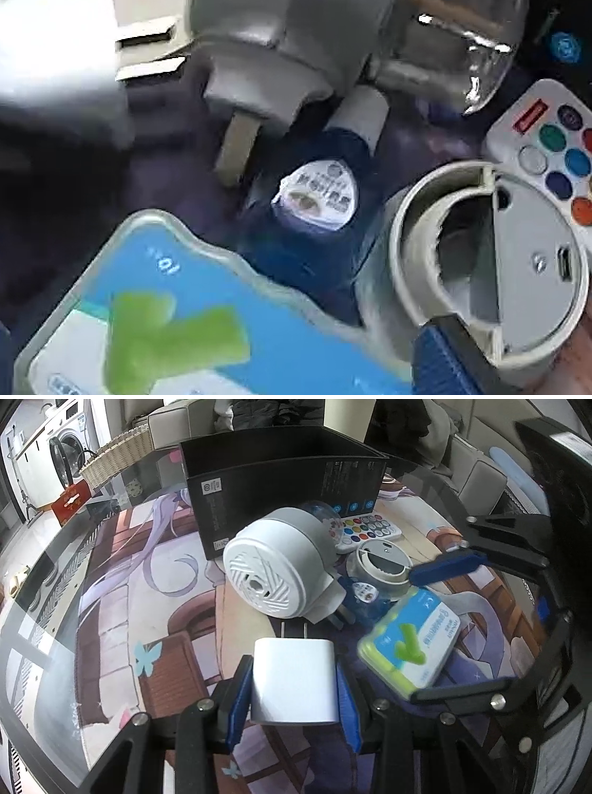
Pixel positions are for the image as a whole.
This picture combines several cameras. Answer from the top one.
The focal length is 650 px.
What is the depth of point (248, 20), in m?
0.136
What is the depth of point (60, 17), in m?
0.149
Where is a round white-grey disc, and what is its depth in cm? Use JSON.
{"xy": [500, 277], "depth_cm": 12.9}
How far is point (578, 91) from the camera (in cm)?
16.6
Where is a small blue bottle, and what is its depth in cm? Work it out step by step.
Position in the image: (315, 208)
Opposite edges: (256, 178), (381, 209)
Apparent span = √((381 - 256)² + (209 - 178)²) = 129 px
Physical span ≈ 2.8 cm
Distance from the camera = focal length · physical span / apparent span = 650 · 2.8 / 129 = 14.1 cm
